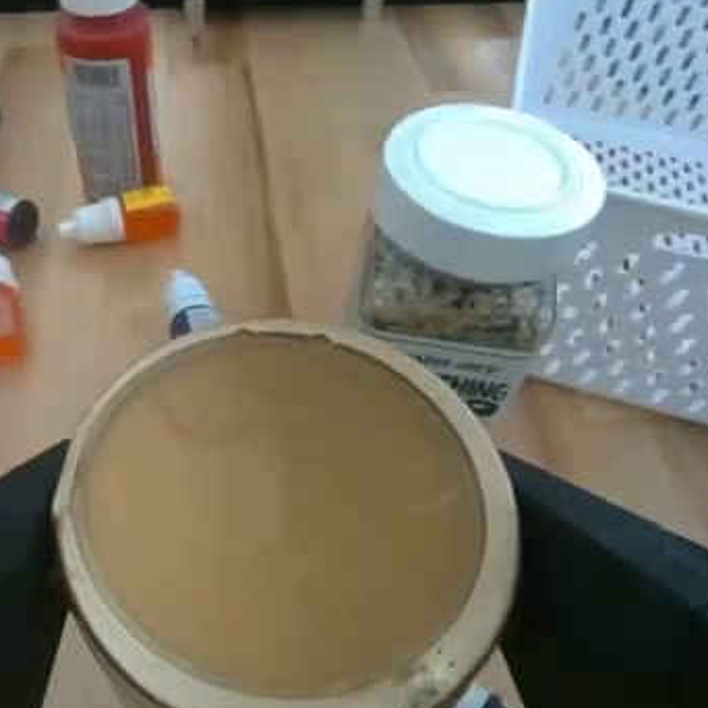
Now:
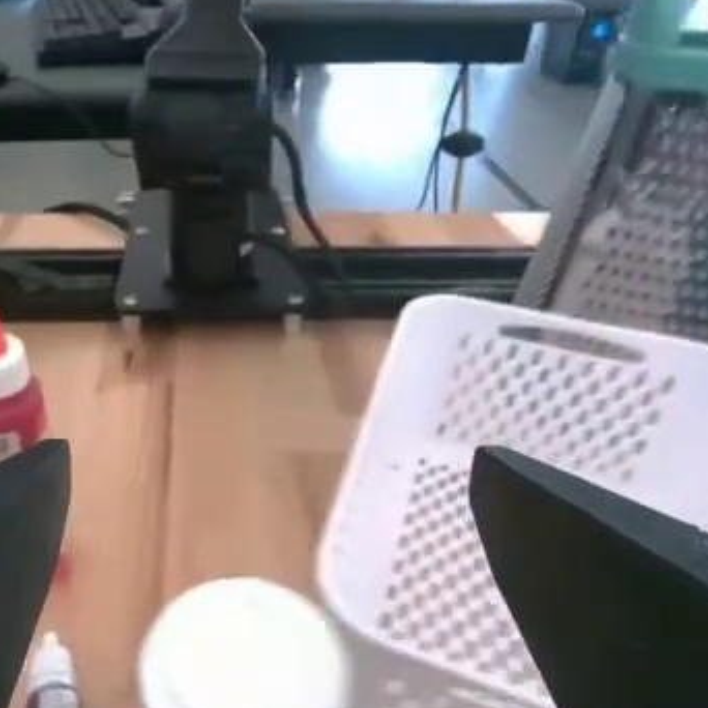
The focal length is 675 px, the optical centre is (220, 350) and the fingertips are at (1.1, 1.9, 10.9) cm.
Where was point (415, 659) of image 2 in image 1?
[658, 205]
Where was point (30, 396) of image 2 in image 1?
[138, 21]
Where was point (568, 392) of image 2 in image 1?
[707, 33]
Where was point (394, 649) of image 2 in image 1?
[637, 198]
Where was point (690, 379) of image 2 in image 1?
out of view
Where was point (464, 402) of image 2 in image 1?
[581, 58]
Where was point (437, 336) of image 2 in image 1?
out of view
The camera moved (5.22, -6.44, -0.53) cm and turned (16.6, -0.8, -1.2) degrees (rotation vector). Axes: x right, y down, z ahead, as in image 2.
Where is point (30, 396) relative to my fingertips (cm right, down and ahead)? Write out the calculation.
In image 1: (138, 21)
Lens distortion: small
Corrected for the turn = (138, 21) rotated by (-16.6, 0.8, 1.2) degrees = (159, 237)
Parallax in y = 237 − 396 = -159 px
Pixels from centre = 237 − 350 = -113 px
Depth = (focal length × move down − pixels from centre × move ahead) ÷ parallax = (675 × (-6.44) − (-113) × (-0.53)) ÷ (-159) = (-4347 − 59.89) ÷ (-159) = -4406.89 ÷ (-159) = 27.7 cm
Right of the camera = (x − centre x) × depth ÷ focal length = (30 − 220) × 27.7 ÷ 675 = -7.8 cm
Down from the camera = (y − centre y) × depth ÷ focal length = (396 − 350) × 27.7 ÷ 675 = 1.9 cm
Offset = (right, down, depth) − fingertips = (-7.8, 1.9, 27.7) − (1.1, 1.9, 10.9) = (-8.9, 0.0, 16.8) cm
Is that point where the fingertips would close? no
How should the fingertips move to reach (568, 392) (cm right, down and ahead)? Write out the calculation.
In image 1: (707, 33)
Lens distortion: small
Corrected for the turn = (707, 33) rotated by (-16.6, 0.8, 1.2) degrees = (684, 256)
Parallax in y = 256 − 392 = -136 px
Pixels from centre = 256 − 350 = -94 px
Depth = (focal length × move down − pixels from centre × move ahead) ÷ parallax = (675 × (-6.44) − (-94) × (-0.53)) ÷ (-136) = (-4347 − 49.82) ÷ (-136) = -4396.82 ÷ (-136) = 32.3 cm
Right of the camera = (x − centre x) × depth ÷ focal length = (568 − 220) × 32.3 ÷ 675 = 16.7 cm
Down from the camera = (y − centre y) × depth ÷ focal length = (392 − 350) × 32.3 ÷ 675 = 2.0 cm
Offset = (right, down, depth) − fingertips = (16.7, 2.0, 32.3) − (1.1, 1.9, 10.9) = (15.6, 0.1, 21.4) cm
Is that point where the fingertips would close? no
